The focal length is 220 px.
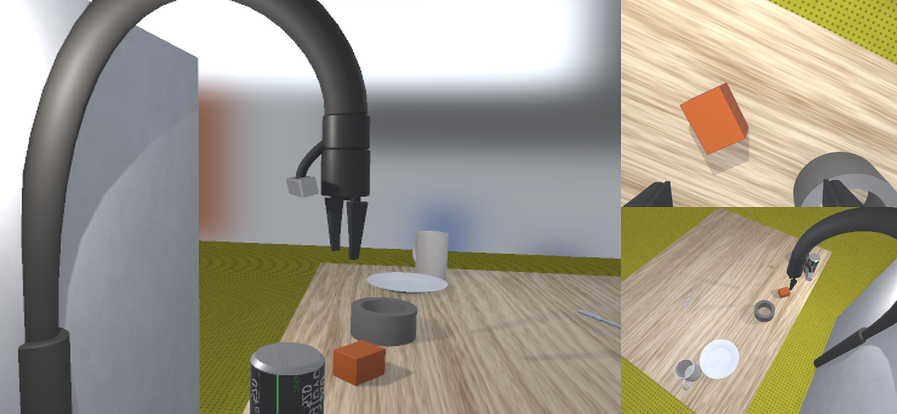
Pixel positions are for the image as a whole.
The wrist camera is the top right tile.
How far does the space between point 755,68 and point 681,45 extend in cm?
8.2

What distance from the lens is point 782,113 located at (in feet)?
0.81

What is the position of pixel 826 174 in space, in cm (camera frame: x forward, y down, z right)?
(21.7, 7.2, 6.8)

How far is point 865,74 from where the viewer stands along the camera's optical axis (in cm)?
23.2

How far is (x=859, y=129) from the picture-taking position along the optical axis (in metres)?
0.25

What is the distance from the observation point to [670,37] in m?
0.23

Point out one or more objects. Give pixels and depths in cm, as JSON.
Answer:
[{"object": "block", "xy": [716, 118], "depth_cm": 21.4}]

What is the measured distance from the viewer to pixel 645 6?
0.23 m

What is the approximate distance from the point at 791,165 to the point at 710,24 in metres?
0.18

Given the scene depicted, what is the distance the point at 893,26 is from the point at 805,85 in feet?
2.70

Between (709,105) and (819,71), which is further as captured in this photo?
(819,71)

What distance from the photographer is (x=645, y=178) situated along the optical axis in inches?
10.83

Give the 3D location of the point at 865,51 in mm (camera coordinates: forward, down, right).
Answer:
(227, -55, 112)

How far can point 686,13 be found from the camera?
0.23m

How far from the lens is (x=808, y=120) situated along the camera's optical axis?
0.25 meters

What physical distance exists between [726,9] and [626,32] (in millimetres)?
110
